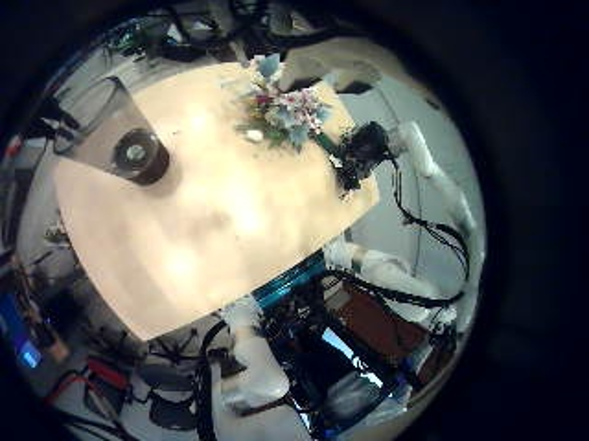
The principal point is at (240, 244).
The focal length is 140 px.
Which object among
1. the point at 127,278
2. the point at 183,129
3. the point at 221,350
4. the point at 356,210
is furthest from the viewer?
the point at 221,350

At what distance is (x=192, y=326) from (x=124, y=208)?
137.5cm

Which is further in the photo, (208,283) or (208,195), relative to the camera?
(208,283)

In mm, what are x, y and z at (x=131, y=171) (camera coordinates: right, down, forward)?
(-199, -134, 192)

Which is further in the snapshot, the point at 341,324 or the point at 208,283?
the point at 341,324

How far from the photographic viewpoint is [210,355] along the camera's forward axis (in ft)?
4.514

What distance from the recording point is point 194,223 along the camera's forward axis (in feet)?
1.118

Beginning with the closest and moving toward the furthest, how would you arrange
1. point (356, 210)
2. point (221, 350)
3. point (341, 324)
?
point (356, 210) < point (341, 324) < point (221, 350)

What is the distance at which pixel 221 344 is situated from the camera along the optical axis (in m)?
1.418

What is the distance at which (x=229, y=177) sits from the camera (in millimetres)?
333

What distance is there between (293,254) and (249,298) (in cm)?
21.3

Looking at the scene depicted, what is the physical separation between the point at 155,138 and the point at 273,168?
0.981 feet

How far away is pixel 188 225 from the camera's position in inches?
13.34

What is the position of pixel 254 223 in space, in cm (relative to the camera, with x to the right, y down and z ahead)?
(4.2, -5.8, 37.3)

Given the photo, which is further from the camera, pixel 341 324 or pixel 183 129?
pixel 341 324

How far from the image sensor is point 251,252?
389 mm

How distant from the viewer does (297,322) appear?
2.221 ft

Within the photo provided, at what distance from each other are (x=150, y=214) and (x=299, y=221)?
1.385ft

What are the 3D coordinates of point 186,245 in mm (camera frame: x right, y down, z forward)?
(-139, 2, 349)

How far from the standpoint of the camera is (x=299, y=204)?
0.388 meters

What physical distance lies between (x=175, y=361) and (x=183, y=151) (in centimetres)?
181.8

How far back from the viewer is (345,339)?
0.555m

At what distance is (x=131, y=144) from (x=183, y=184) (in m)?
0.175
